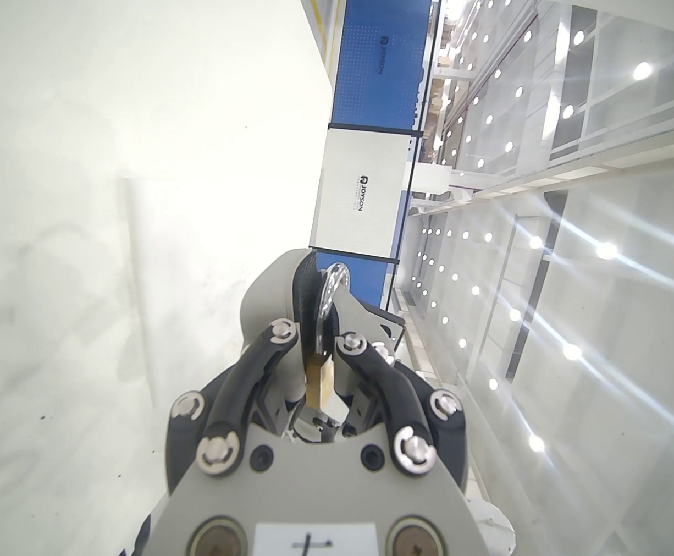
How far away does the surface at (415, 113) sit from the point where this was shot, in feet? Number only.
8.9
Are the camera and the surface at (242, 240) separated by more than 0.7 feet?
Yes.
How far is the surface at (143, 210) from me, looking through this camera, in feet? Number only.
0.6
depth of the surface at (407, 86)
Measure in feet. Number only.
8.7
